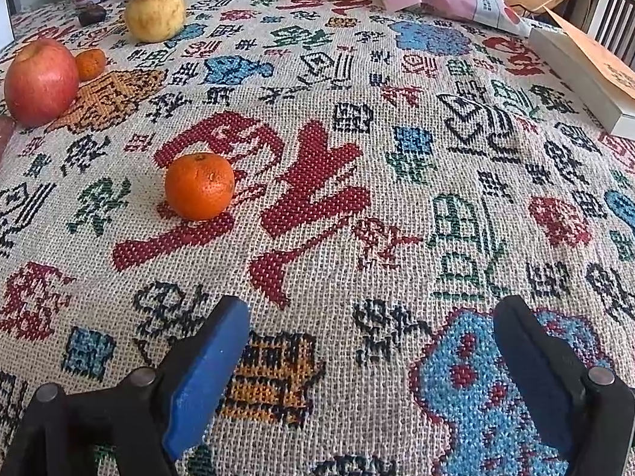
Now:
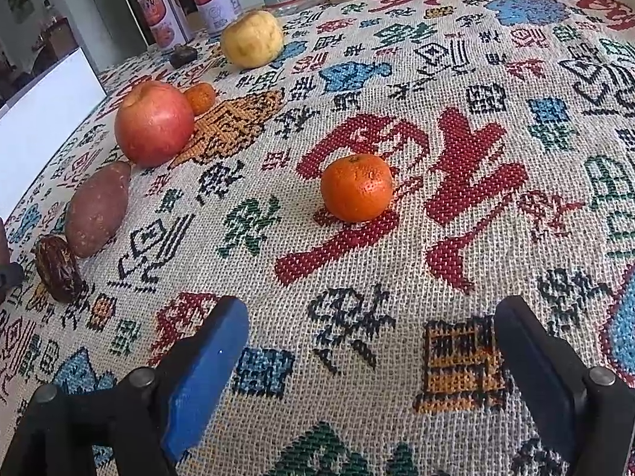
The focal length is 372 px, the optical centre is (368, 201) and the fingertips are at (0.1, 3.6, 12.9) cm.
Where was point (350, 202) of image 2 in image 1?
[188, 199]
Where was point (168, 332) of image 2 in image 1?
[13, 299]
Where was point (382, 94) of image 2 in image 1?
[254, 95]
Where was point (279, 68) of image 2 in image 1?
[172, 48]
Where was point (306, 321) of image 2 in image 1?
[130, 309]
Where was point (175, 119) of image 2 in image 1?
[60, 81]
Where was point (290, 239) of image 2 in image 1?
[131, 225]
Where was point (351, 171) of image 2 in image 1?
[193, 169]
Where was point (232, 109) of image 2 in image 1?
[116, 81]
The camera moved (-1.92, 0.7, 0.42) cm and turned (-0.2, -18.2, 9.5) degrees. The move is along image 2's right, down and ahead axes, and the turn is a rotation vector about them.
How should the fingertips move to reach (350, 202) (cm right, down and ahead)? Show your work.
Match in image 1: (188, 199)
Lens distortion: too large to triangulate
Depth by eye: about 15.6 cm
Right of the camera = (x - centre x) * depth / focal length = (350 - 368) * 15.6 / 372 = -0.8 cm
Down from the camera = (y - centre y) * depth / focal length = (202 - 201) * 15.6 / 372 = 0.0 cm
From the fingertips = (right, down, depth) - fingertips = (-0.8, 0.0, 15.6) - (0.1, 3.6, 12.9) = (-0.9, -3.6, 2.7) cm
Would closing now pinch that exact spot? no
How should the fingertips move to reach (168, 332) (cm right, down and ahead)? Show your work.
Match in image 1: (13, 299)
Lens distortion: too large to triangulate
Depth by eye: about 14.6 cm
Right of the camera: about -9.3 cm
Down from the camera: about 6.0 cm
From the fingertips = (right, down, depth) - fingertips = (-9.3, 6.0, 14.6) - (0.1, 3.6, 12.9) = (-9.4, 2.4, 1.7) cm
Would closing now pinch that exact spot? no
